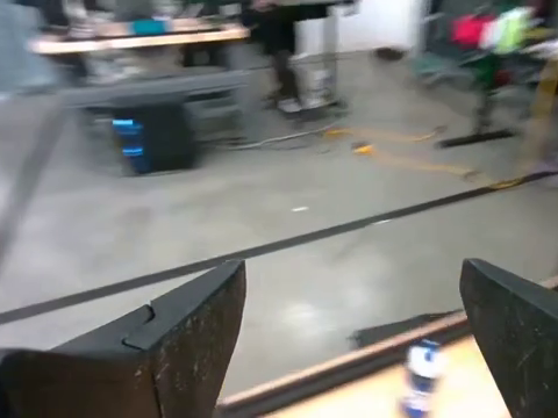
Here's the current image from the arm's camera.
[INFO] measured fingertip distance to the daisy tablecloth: not in view
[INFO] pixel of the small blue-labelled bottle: [422, 374]
